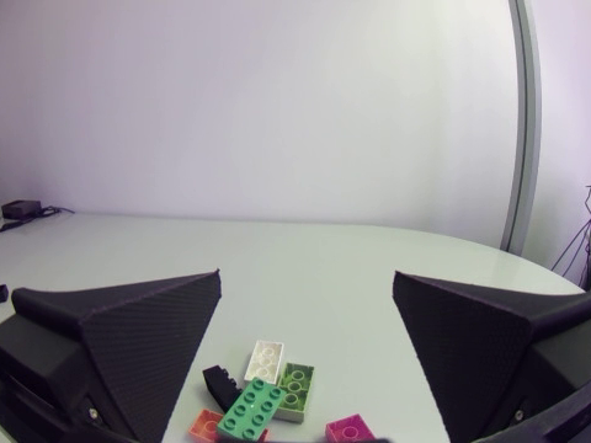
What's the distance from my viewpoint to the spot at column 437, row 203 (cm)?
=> about 78 cm
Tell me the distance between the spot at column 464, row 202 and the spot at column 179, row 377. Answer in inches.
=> about 36 in
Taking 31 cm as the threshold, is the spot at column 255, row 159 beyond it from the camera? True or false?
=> true
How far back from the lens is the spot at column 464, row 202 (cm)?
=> about 78 cm
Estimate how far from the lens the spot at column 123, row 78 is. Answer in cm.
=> about 69 cm
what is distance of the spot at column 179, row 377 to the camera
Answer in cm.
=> about 8 cm
